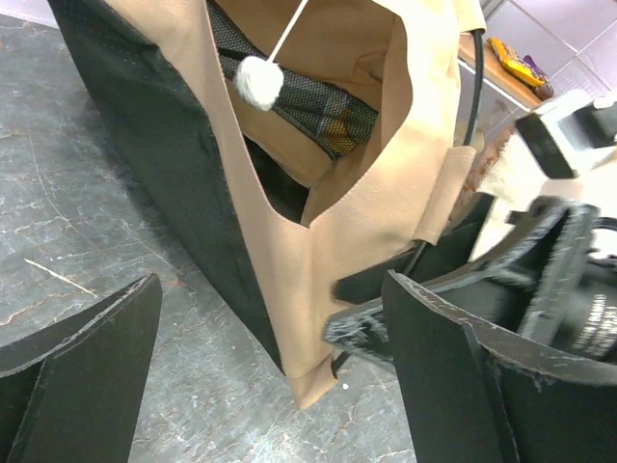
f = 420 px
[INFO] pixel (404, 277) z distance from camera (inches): 5.5
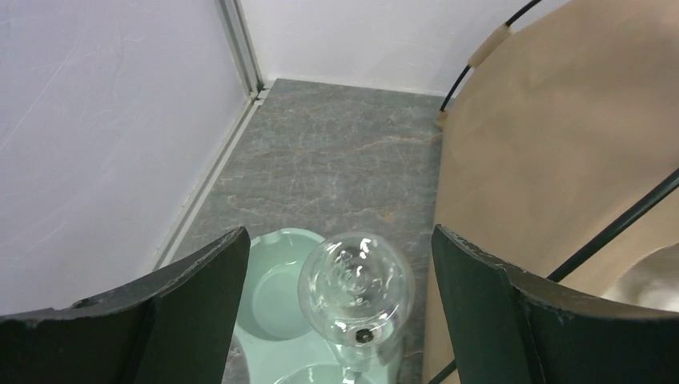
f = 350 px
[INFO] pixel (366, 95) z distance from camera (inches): 24.5
